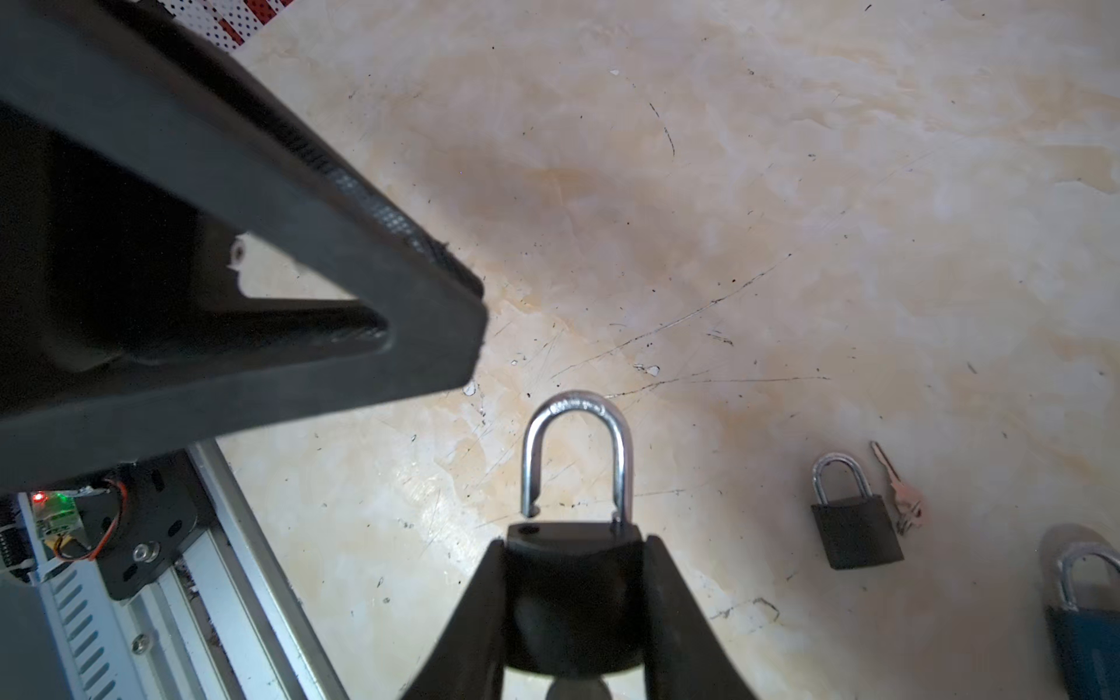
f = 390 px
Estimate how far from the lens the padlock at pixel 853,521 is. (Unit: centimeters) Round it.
19 cm.
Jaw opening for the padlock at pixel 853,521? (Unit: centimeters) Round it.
3 cm.
